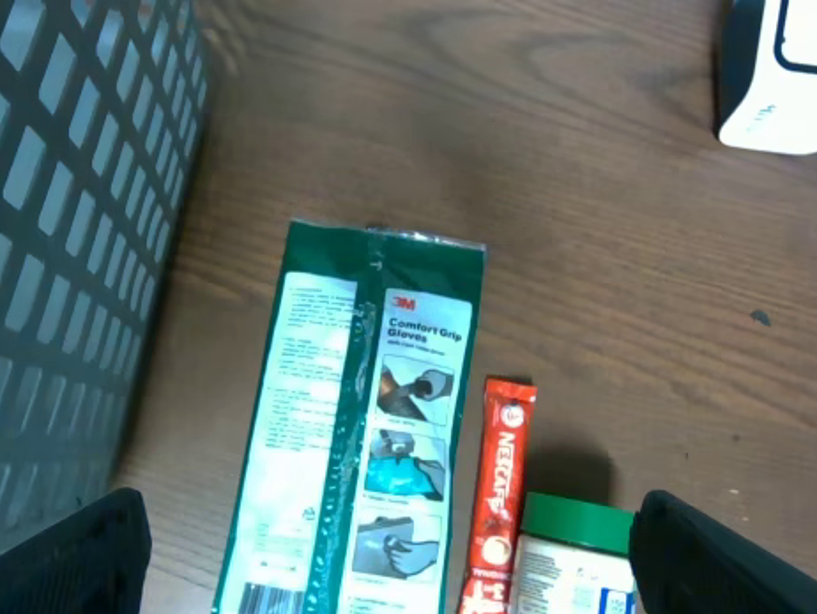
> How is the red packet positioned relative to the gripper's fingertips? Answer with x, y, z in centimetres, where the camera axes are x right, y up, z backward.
(8.3, -1.8, -28.5)
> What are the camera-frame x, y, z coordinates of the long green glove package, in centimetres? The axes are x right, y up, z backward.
(-2.9, -13.9, -34.3)
